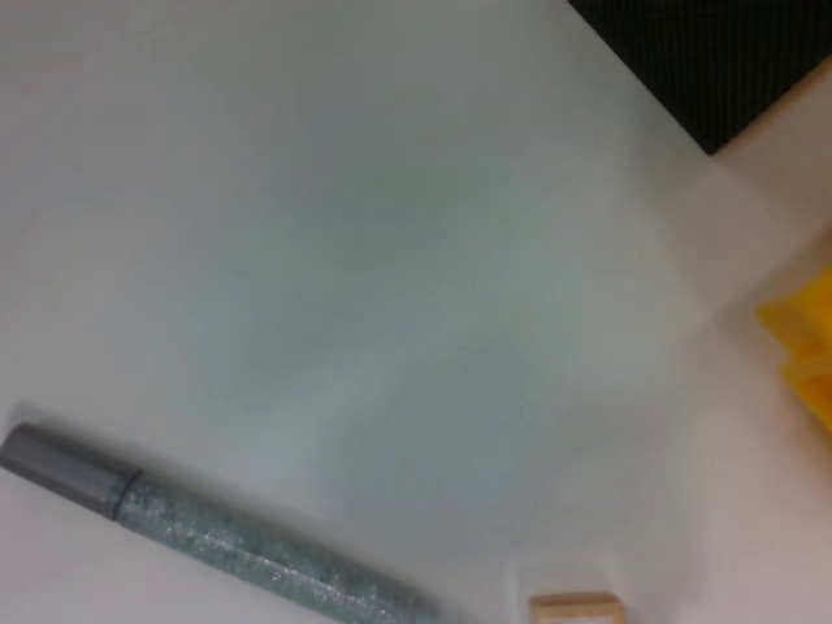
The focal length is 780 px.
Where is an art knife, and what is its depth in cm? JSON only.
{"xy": [235, 546], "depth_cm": 18.9}
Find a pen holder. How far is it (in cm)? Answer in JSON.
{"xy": [729, 52], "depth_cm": 17.8}
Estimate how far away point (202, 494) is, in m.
0.200
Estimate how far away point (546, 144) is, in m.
0.212
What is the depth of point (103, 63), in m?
0.214
